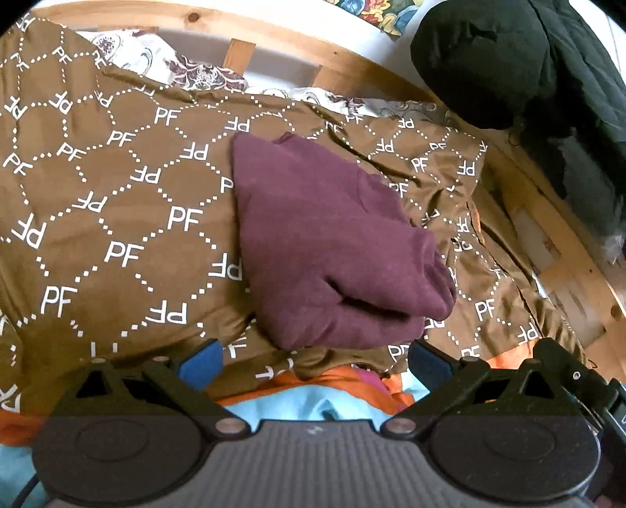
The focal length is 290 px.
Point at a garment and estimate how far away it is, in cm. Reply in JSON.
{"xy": [329, 250], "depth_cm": 20.4}
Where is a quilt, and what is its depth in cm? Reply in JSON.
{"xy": [117, 203], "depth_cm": 23.1}
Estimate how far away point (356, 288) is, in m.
0.199
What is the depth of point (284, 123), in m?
0.381
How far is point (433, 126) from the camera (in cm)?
45.8
